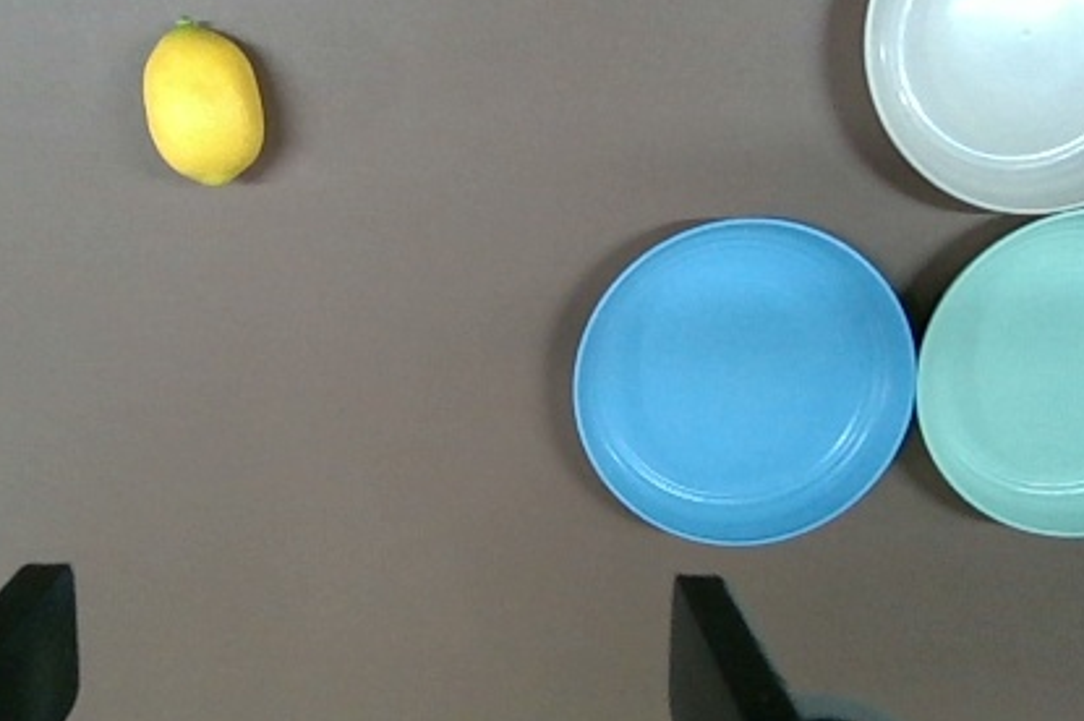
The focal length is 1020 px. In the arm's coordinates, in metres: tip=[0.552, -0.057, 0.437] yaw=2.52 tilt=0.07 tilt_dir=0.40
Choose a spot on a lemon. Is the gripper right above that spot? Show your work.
Lemon: at (202, 92)
Spot straight below the gripper: (448, 238)
Error right in the picture ≈ -0.127 m
Error up in the picture ≈ 0.088 m
Picture right, in the arm's axes = (cos(yaw), sin(yaw)) = (cos(2.52), sin(2.52)) = (-0.813, 0.582)
Picture up, in the arm's axes = (-sin(yaw), cos(yaw)) = (-0.582, -0.813)
Move = error right × picture right + error up × picture up = -0.127 × (-0.813, 0.582) + 0.088 × (-0.582, -0.813) = (0.052, -0.145) m
Goal = tip + move = (0.552, -0.057) + (0.052, -0.145) = (0.604, -0.202) m
Length of the move = √(0.052² + (-0.145)²) = 0.154 m
Lined up (within 0.02 m)? 0.154 ≥ 0.02, so no
